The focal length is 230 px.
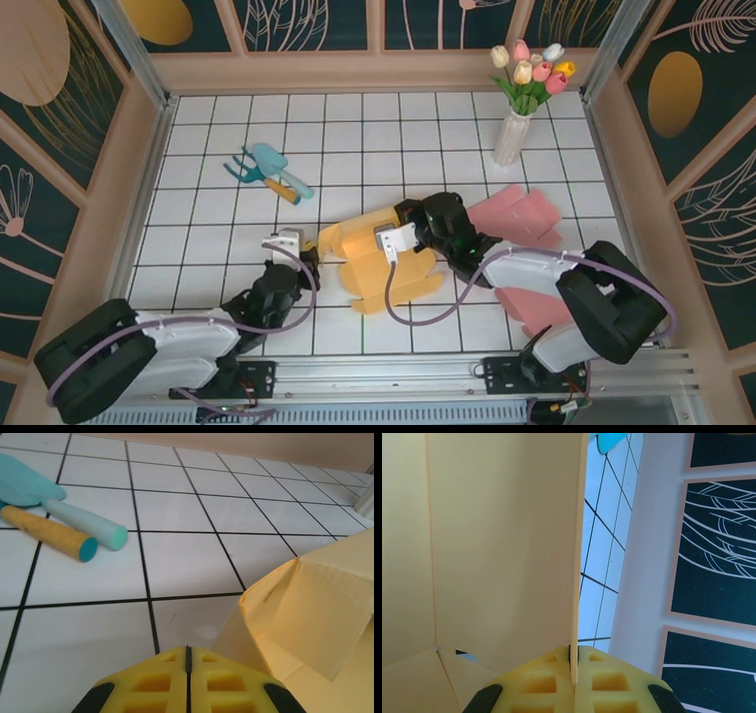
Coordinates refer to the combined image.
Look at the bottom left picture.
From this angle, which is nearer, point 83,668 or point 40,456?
point 83,668

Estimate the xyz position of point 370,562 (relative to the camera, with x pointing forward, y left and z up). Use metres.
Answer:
(0.105, -0.085, 0.005)

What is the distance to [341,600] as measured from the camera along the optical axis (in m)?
0.102

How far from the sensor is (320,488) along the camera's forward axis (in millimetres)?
497

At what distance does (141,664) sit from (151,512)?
258 mm

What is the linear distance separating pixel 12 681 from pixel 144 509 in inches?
9.01

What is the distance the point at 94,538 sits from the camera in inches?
8.65

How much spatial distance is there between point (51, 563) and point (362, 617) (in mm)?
233

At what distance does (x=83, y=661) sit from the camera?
160mm

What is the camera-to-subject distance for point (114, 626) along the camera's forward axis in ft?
0.600

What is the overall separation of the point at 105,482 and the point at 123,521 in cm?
9.6

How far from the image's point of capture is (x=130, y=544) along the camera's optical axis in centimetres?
25.4

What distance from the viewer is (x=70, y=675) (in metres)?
0.152

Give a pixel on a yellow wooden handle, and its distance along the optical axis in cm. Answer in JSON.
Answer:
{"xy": [58, 532], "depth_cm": 21.2}

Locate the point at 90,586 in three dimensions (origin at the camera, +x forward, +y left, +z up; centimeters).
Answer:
(20.5, 8.5, -1.1)

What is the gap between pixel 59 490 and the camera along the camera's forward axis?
0.288 m

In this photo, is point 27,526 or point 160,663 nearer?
point 160,663

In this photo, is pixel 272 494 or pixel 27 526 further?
pixel 272 494
